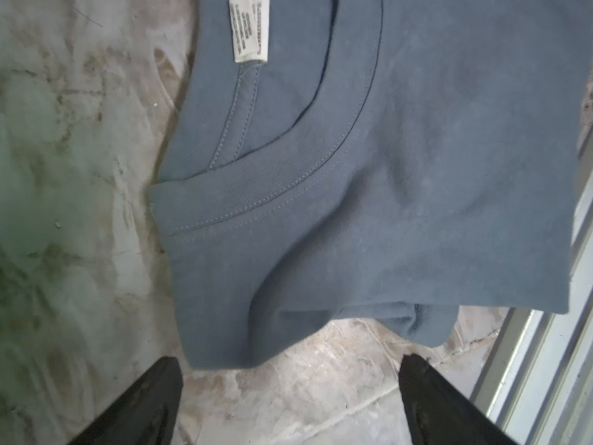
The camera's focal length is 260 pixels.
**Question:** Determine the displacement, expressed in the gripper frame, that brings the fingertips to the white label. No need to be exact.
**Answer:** 1 in left, then 4 in up, then 4 in forward

